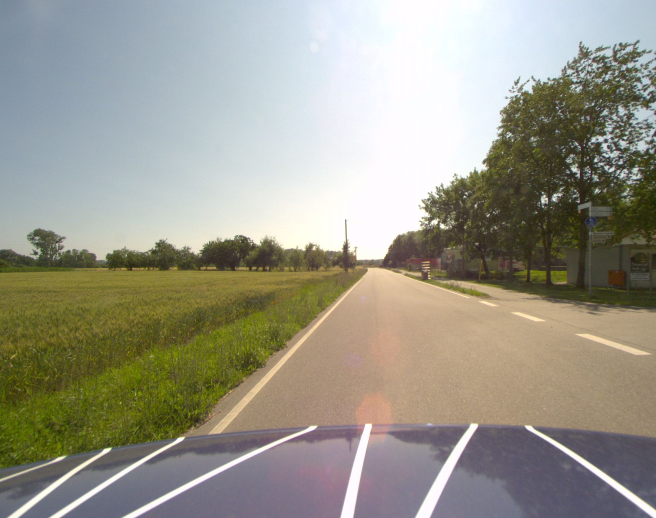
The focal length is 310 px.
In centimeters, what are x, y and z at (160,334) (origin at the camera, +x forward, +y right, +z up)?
(650, -316, -148)

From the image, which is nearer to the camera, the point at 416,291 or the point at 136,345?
the point at 136,345

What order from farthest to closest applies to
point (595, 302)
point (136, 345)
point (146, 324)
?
point (595, 302) > point (146, 324) > point (136, 345)

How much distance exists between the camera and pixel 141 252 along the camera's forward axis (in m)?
85.3

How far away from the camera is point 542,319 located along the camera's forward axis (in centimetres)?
800

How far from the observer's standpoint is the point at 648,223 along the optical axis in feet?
43.2

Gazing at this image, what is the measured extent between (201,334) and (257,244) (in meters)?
74.8

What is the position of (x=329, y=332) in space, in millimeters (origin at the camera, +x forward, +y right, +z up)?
(7850, 85, -1858)

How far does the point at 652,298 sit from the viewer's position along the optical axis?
13.0 metres

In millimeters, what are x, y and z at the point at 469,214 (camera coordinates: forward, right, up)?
(33440, 16084, 4937)

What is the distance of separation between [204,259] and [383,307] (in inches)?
2910

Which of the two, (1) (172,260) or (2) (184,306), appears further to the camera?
(1) (172,260)

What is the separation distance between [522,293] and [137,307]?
1651 cm

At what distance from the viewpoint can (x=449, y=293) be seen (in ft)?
52.4

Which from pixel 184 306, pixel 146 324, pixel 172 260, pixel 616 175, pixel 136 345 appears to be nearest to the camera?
pixel 136 345

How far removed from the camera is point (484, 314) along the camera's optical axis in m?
9.45

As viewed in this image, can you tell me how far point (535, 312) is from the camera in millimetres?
9296

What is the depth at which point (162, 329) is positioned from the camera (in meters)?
6.41

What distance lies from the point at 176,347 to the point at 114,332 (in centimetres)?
113

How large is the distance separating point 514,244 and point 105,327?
2819 cm

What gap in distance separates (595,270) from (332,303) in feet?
69.1

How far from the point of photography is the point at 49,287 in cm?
2216

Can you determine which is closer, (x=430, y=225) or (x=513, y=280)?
(x=513, y=280)
